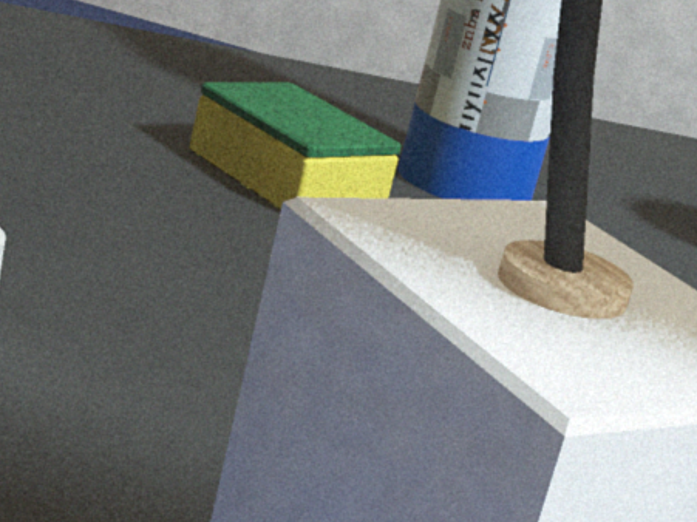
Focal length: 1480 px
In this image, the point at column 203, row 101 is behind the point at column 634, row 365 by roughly 48.2 centimetres.
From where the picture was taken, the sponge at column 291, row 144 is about 70.1 centimetres away.
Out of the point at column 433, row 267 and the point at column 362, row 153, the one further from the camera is the point at column 362, row 153.
